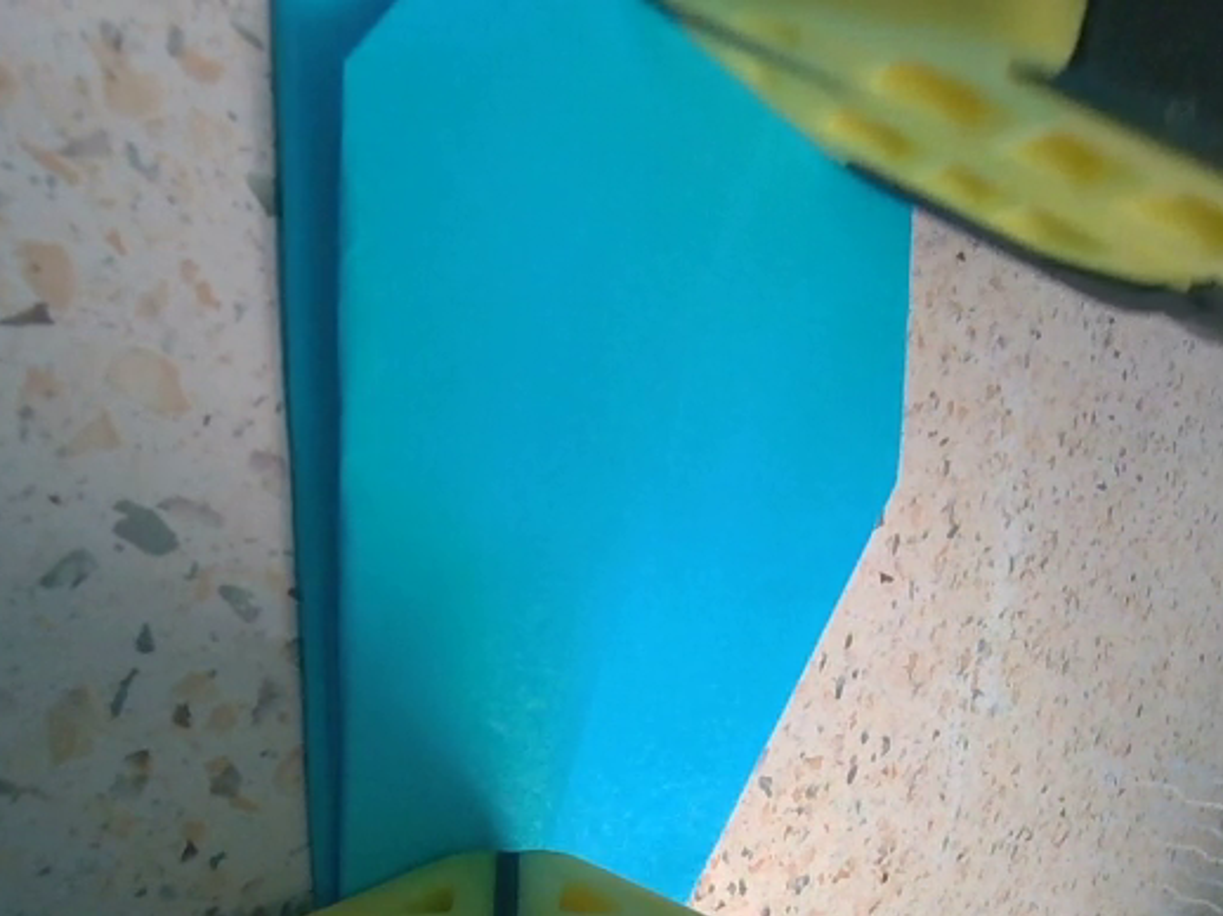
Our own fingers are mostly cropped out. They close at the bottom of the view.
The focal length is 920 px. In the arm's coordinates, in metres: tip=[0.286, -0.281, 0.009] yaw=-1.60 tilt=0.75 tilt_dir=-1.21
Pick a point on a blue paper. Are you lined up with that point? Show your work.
Blue paper: pixel (626, 305)
Spot straight below the gripper: (488, 891)
Gap right in the image ~ 0.012 m
Gap up in the image ~ 0.058 m
Image right, in the arm's axes = (cos(yaw), sin(yaw)) = (cos(-1.60), sin(-1.60)) = (-0.029, -1.000)
Image up, in the arm's axes = (-sin(yaw), cos(yaw)) = (1.000, -0.029)
Move = gap right * image right + gap up * image up = 0.012 * (-0.029, -1.000) + 0.058 * (1.000, -0.029) = (0.058, -0.014) m
New position = tip + move = (0.286, -0.281) + (0.058, -0.014) = (0.344, -0.295) m
Length of the move = sqrt(0.058**2 + (-0.014)**2) = 0.060 m
Lined up (within 0.02 m)? 0.060 >= 0.02, so no
